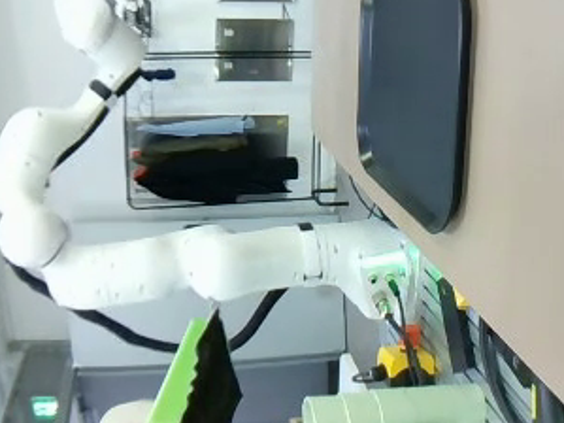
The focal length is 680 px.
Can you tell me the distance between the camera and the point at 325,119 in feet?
3.94

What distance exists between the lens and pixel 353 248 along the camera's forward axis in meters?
1.18

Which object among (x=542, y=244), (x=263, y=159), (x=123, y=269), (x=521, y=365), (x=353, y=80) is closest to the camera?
(x=542, y=244)

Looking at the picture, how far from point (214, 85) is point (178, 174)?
0.63 meters

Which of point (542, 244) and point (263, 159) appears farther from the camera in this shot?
point (263, 159)

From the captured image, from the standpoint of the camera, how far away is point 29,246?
109.5 cm

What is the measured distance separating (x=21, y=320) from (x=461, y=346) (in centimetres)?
443.0

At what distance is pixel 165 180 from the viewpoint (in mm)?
4466

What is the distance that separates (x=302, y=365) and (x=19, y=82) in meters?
2.88

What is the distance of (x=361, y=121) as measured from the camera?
0.91m

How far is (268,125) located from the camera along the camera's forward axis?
180.51 inches

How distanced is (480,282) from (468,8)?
24.5 cm

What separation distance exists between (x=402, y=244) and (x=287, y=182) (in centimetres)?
344.9

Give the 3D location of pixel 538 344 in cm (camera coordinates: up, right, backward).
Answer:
(-10.5, 19.1, -49.0)

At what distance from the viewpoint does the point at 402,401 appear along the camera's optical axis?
2.984 feet

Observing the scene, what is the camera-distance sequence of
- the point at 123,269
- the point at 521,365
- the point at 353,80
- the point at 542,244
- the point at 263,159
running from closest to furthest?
the point at 542,244 → the point at 521,365 → the point at 353,80 → the point at 123,269 → the point at 263,159

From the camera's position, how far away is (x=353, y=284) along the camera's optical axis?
1192 mm

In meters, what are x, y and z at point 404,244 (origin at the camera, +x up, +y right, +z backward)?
(-0.059, 0.212, -1.184)

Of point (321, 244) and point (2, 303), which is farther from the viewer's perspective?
point (2, 303)

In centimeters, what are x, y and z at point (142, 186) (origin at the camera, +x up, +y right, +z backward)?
(15.5, -92.4, -446.7)

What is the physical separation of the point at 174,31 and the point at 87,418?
289.9 cm

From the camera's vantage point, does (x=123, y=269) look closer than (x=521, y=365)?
No

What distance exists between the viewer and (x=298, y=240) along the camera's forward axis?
118.0 centimetres
